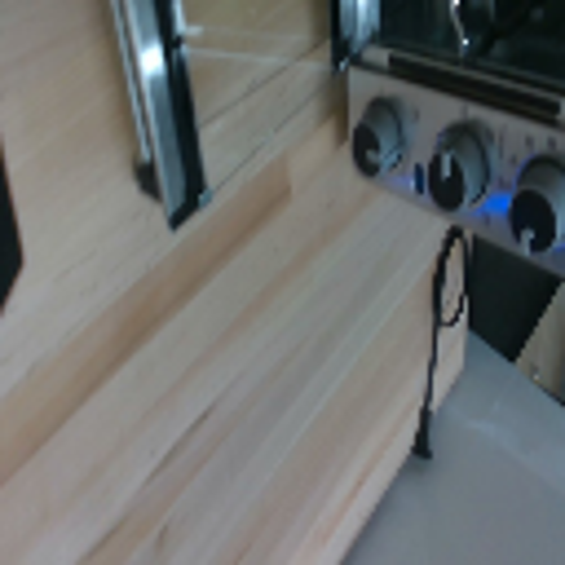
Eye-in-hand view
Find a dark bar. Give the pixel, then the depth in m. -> column 161, row 116, 0.294 metres
